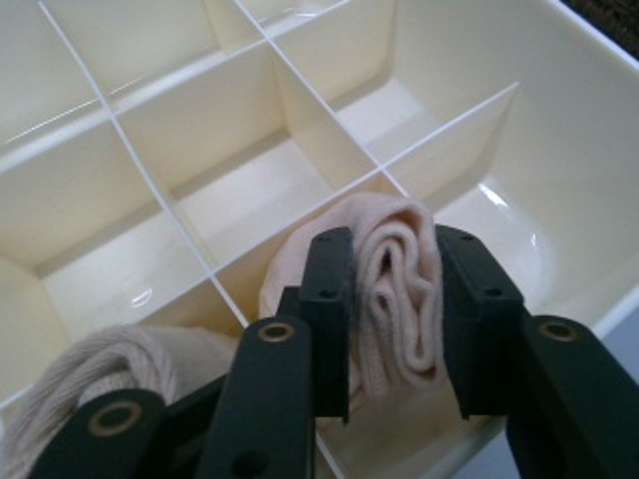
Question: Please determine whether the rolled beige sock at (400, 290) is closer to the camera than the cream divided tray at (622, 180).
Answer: yes

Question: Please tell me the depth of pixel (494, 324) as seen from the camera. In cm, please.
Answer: 7.0

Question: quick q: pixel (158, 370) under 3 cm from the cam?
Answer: no

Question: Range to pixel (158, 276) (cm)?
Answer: 16.6

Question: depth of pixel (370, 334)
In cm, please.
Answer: 8.9

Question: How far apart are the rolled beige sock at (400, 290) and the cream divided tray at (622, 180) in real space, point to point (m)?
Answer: 0.083

